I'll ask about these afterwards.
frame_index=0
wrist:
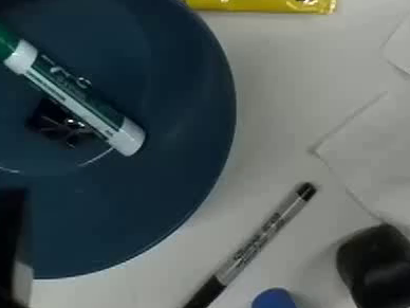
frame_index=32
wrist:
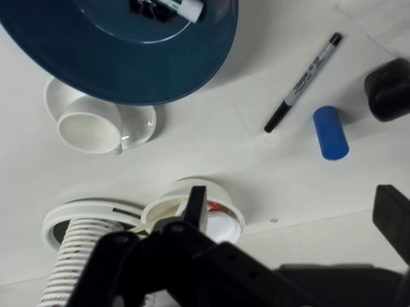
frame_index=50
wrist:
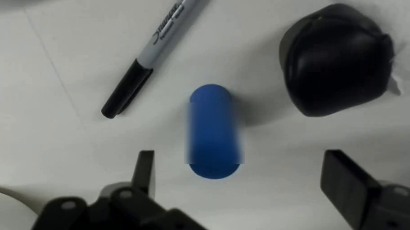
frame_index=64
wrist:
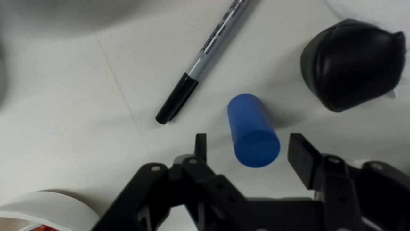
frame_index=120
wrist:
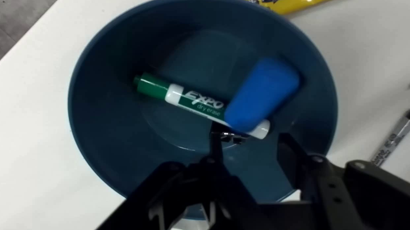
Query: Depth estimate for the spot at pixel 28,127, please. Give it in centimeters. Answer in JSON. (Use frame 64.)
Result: {"value_cm": 20.7}
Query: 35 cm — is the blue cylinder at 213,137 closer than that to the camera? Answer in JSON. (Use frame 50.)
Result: {"value": true}
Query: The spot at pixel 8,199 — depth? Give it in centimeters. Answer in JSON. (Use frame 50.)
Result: {"value_cm": 26.2}
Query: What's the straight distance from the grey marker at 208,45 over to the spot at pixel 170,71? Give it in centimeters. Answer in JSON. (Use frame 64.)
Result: {"value_cm": 3.6}
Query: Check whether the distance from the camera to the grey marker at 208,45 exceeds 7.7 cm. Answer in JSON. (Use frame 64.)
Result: {"value": true}
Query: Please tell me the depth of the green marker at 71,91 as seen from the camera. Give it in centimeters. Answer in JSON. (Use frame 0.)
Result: {"value_cm": 40.8}
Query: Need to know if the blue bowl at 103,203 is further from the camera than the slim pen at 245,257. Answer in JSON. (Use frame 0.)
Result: {"value": false}
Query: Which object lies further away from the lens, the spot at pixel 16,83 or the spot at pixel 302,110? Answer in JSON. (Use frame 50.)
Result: {"value": "spot at pixel 16,83"}
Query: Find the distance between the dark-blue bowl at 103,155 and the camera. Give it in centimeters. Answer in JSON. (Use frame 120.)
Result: {"value_cm": 19.1}
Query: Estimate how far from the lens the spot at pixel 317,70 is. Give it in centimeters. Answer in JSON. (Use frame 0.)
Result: {"value_cm": 47.3}
